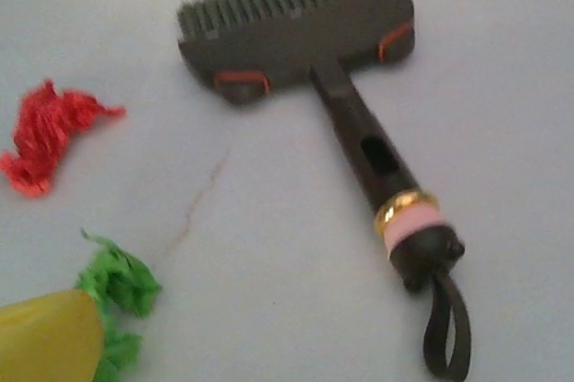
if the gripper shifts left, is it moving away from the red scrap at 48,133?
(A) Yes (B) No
(B)

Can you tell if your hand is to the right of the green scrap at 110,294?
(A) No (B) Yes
(B)

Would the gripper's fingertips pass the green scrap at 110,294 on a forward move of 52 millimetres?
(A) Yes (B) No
(B)

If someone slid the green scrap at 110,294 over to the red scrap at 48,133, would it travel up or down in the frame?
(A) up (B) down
(A)

